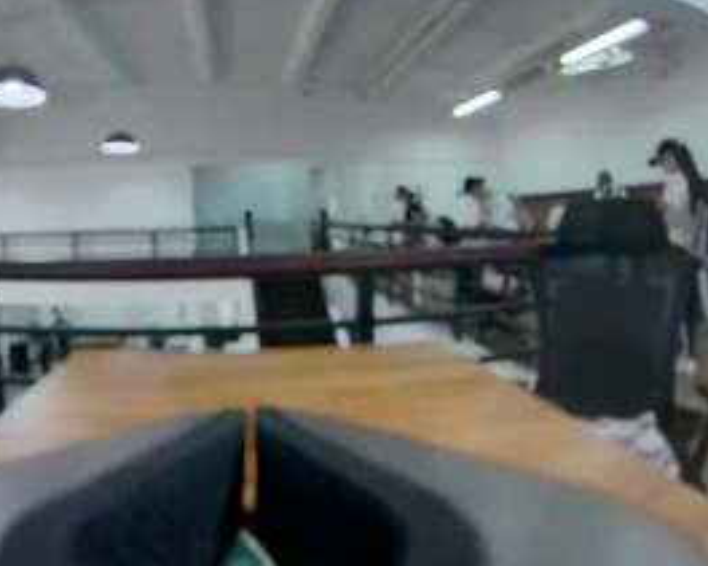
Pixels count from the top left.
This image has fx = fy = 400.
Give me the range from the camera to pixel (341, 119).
That's 612.5 cm.

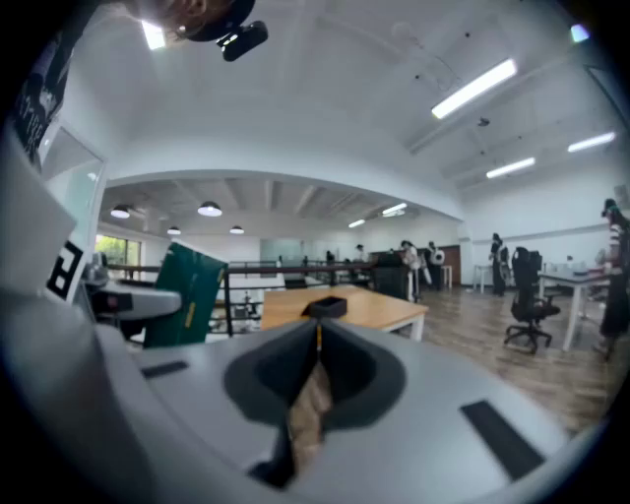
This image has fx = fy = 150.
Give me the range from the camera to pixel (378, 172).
That's 230.9 cm.

